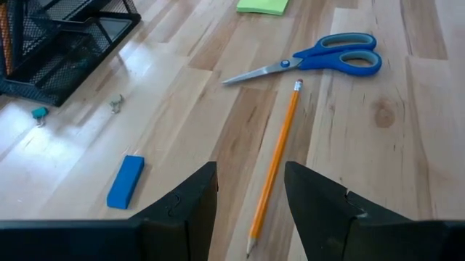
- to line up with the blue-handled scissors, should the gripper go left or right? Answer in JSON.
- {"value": "right"}
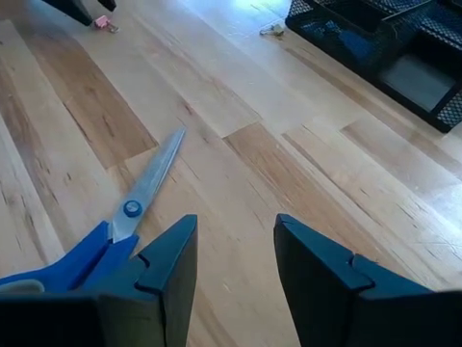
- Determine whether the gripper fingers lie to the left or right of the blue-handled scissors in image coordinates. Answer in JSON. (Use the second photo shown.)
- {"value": "right"}
